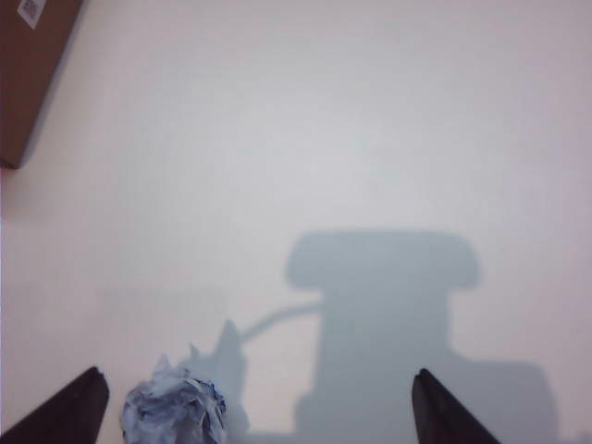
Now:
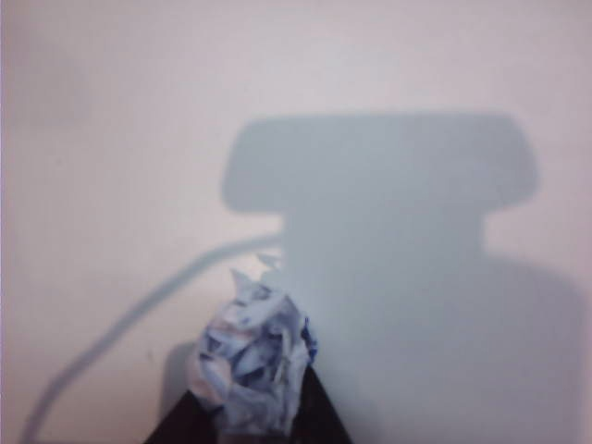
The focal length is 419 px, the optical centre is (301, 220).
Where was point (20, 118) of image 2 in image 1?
[54, 260]
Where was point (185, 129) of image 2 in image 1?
[155, 265]
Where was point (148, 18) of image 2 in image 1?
[137, 200]
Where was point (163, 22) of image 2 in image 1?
[146, 203]
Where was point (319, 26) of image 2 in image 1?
[236, 205]
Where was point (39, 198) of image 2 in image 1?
[61, 309]
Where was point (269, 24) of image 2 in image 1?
[207, 204]
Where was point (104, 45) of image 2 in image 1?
[109, 216]
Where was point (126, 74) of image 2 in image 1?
[122, 233]
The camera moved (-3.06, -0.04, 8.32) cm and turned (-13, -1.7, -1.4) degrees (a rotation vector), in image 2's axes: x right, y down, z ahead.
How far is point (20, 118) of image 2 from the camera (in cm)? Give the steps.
In image 1: (54, 260)
Lens distortion: small
Without the rotation = (54, 260) rotated by (13, 1.7, 1.4) degrees = (69, 159)
Parallax in x = 69 - 20 = 49 px
Pixels from centre = 69 - 301 = -232 px
Depth = (focal length * move right - pixels from centre * move ahead) / parallax = (419 * (-3.06) - (-232) * 8.32) / 49 = (-1282.14 - (-1930.24)) / 49 = 648.1 / 49 = 13.2 cm
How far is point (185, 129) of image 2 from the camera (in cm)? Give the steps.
In image 1: (155, 265)
Lens distortion: small
Without the rotation = (155, 265) rotated by (13, 1.7, 1.4) degrees = (169, 166)
Parallax in y = 166 - 129 = 37 px
Pixels from centre = 166 - 220 = -54 px
Depth = (focal length * move down - pixels from centre * move ahead) / parallax = (419 * (-0.04) - (-54) * 8.32) / 37 = (-16.76 - (-449.28)) / 37 = 432.52 / 37 = 11.7 cm
